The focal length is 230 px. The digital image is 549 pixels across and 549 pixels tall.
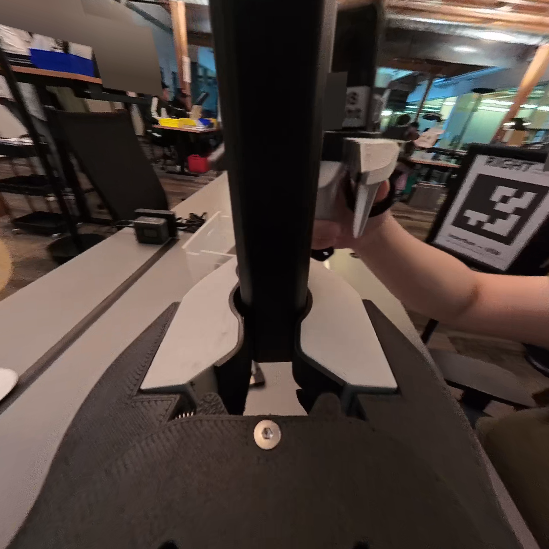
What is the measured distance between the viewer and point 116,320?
1.286 ft

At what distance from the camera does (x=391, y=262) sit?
0.305m

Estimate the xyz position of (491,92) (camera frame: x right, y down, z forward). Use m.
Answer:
(4.553, -3.817, 4.823)

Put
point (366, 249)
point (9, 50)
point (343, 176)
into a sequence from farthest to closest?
point (9, 50)
point (366, 249)
point (343, 176)

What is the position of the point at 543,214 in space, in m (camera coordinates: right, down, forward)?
(0.634, -0.143, 0.543)

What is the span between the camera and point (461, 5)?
3.924 m

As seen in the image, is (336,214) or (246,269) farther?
(336,214)

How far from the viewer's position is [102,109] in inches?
122.94

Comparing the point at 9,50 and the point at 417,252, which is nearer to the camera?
the point at 417,252

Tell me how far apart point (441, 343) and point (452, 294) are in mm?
1360

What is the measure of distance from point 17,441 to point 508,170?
101.6 centimetres

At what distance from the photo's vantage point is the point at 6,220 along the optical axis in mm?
2108

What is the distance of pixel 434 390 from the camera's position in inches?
2.44

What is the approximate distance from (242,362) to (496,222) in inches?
32.82

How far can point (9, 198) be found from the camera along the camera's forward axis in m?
2.489

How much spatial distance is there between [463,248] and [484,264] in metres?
0.068

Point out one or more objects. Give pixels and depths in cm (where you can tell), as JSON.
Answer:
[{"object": "grey table", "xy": [89, 297], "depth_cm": 43.1}, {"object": "clear plastic bin", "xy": [211, 234]}, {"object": "long black USB hub", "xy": [267, 148], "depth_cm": 5.3}, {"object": "marker sign", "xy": [493, 211], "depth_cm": 61.8}]

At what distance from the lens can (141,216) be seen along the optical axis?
24.70 inches
